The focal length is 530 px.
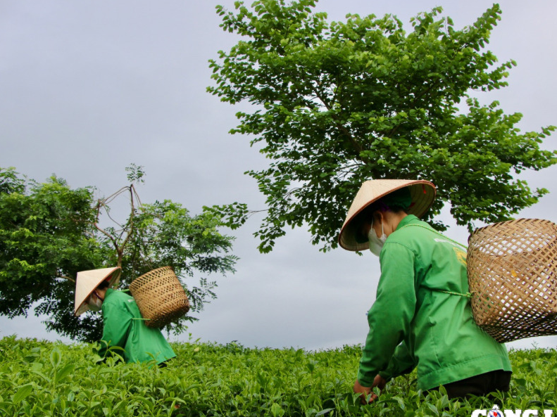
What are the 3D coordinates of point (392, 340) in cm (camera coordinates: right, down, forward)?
(64, 74, 298)

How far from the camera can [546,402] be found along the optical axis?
9.41ft

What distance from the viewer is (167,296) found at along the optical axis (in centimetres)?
621

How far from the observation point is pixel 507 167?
34.1 feet

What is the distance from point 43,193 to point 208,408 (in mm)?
15295

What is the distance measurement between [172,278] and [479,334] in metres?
4.27

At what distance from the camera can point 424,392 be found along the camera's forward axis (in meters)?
3.08

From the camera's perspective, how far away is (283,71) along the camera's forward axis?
11441 millimetres

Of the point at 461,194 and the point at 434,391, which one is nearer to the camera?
the point at 434,391

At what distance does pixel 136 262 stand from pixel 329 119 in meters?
6.61

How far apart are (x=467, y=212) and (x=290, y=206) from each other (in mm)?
3660

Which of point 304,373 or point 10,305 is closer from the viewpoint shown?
point 304,373

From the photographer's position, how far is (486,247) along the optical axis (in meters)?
2.92

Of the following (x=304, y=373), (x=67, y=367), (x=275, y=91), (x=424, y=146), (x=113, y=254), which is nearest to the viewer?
(x=67, y=367)

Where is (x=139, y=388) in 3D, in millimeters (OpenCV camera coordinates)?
(-771, 1001, 2955)

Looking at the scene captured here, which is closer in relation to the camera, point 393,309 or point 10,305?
point 393,309

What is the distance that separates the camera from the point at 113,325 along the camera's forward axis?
596 cm

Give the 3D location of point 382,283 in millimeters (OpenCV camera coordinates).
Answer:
(585, 422, 2982)

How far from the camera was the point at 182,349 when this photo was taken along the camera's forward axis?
8.80m

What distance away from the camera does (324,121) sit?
10.7 metres

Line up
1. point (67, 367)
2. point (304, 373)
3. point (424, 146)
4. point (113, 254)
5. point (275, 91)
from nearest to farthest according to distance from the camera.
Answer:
point (67, 367)
point (304, 373)
point (424, 146)
point (275, 91)
point (113, 254)

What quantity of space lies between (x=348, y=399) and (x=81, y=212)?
14171mm

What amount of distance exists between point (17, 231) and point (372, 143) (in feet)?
35.8
